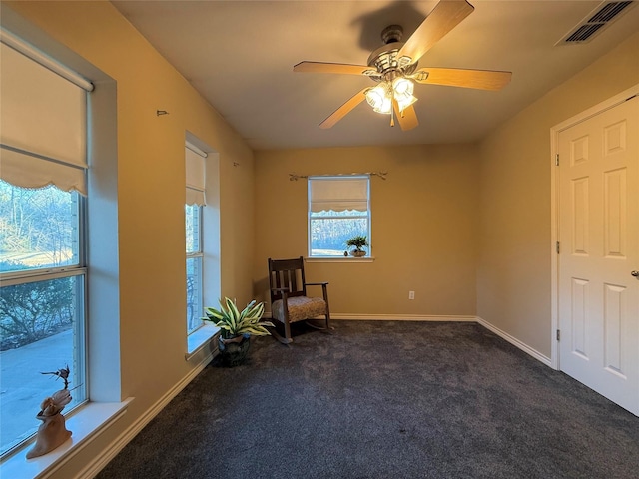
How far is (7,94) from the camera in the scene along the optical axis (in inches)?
43.1

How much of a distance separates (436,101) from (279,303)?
2.66 metres

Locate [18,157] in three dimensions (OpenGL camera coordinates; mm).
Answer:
(-1254, 343, -1122)

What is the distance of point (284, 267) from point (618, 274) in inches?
117

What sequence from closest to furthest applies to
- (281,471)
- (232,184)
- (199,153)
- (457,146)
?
(281,471)
(199,153)
(232,184)
(457,146)

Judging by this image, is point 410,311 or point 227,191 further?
point 410,311

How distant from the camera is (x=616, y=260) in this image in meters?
1.84

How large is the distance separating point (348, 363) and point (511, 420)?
1208mm

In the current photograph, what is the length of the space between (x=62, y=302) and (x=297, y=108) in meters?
2.27

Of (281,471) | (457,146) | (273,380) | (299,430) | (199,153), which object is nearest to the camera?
(281,471)

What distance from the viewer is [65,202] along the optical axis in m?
1.41

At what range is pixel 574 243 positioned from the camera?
216 centimetres

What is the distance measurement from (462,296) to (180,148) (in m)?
3.71

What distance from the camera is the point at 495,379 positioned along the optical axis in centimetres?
216

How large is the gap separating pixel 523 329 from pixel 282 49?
130 inches

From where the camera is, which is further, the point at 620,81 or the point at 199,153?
the point at 199,153

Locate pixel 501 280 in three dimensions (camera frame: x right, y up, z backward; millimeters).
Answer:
(2096, -477, -3098)

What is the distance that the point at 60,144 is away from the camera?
1.31m

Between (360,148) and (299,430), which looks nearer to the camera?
(299,430)

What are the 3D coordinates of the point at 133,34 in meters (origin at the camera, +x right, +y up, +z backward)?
(-1.09, 1.20, -1.58)

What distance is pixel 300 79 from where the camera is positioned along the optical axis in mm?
2100

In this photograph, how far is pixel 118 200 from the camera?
1478mm

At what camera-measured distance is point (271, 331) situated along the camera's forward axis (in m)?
3.29
